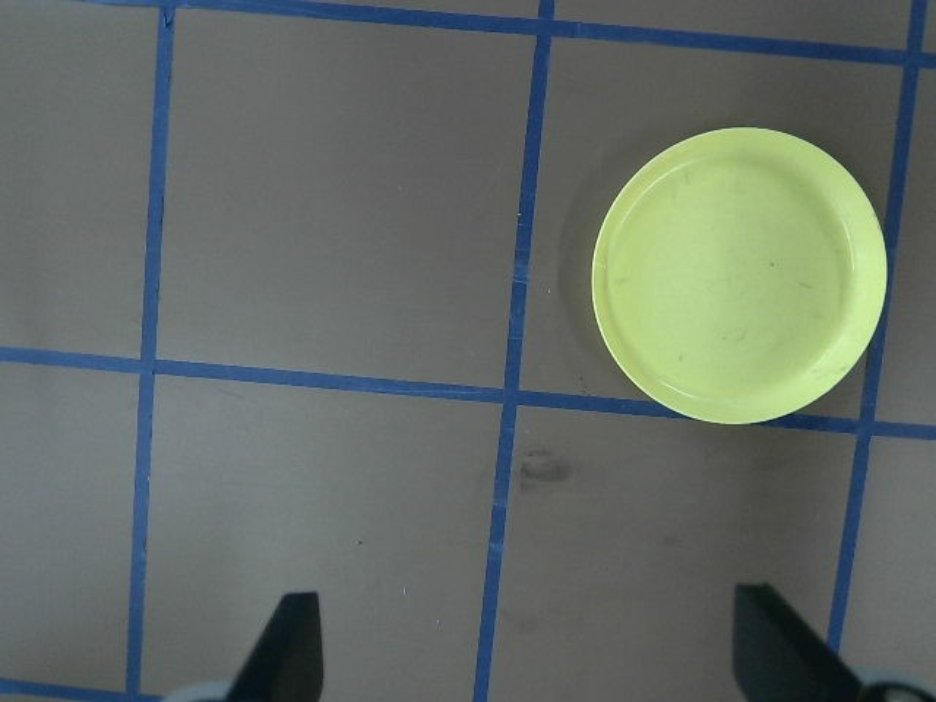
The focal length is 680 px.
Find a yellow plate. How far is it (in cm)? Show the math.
Pixel: (739, 266)
Edges: (739, 127), (739, 423)
Size in the image = 423 - 127 = 296 px
Physical size ≈ 18.7 cm
Distance from the camera = focal length × physical size / size in the image = 680 × 18.7 / 296 = 43.0 cm
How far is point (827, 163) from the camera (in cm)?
42.1
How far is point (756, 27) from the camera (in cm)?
42.8
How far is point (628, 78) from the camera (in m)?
0.432
